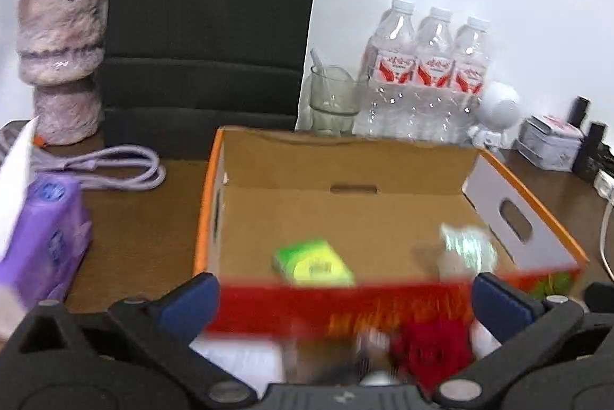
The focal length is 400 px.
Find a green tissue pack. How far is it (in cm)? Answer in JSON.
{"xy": [313, 262], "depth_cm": 32.7}
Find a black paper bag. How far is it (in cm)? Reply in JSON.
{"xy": [212, 36], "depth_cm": 42.7}
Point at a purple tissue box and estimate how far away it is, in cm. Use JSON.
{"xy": [15, 243], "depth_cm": 19.8}
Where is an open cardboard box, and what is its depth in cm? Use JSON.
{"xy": [348, 157], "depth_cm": 45.9}
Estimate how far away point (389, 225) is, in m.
0.44
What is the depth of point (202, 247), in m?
0.24
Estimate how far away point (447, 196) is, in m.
0.51
